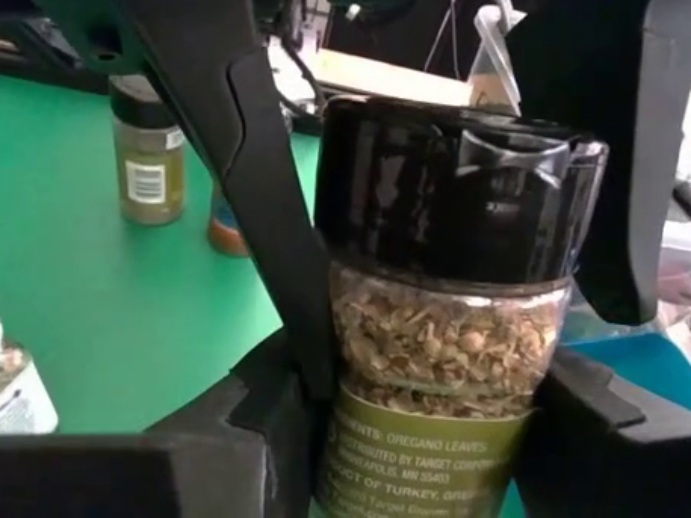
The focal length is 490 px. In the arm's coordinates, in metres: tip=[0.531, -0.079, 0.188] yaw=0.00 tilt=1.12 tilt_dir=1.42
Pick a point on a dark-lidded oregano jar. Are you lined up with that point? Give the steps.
Dark-lidded oregano jar: at (451, 301)
Spot straight below the gripper: below the image
Error right in the image ~ -0.010 m
Error up in the image ~ -0.020 m (measured parallel to the ground, though from here the point appears above the landing spot)
Image right, in the arm's axes = (cos(yaw), sin(yaw)) = (cos(0.00), sin(0.00)) = (1.000, 0.000)
Image up, in the arm's axes = (-sin(yaw), cos(yaw)) = (0.000, 1.000)
Move = error right * image right + error up * image up = -0.010 * (1.000, 0.000) + (-0.020) * (0.000, 1.000) = (-0.010, -0.020) m
Goal = tip + move = (0.531, -0.079) + (-0.010, -0.020) = (0.521, -0.099) m
Distance to move = sqrt((-0.010)**2 + (-0.020)**2) = 0.022 m
Lined up (within 0.02 m)? 0.022 >= 0.02, so no
